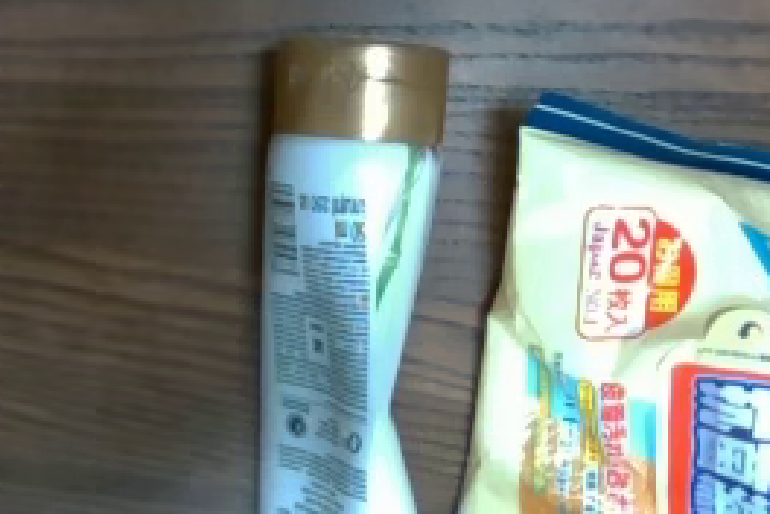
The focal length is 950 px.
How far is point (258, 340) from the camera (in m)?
0.308
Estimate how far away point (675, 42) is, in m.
0.293
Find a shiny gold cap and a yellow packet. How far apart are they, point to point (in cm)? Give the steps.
Shiny gold cap: pixel (360, 89), depth ≈ 24.4 cm
Yellow packet: pixel (678, 322), depth ≈ 27.5 cm
Offset in the image plane ≈ 10.8 cm
Depth offset = 27.5 − 24.4 = 3.1 cm
Total distance = √(offset in the image plane² + depth offset²) = √(10.8² + 3.1²) = 11.2 cm
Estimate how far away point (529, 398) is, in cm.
30.1
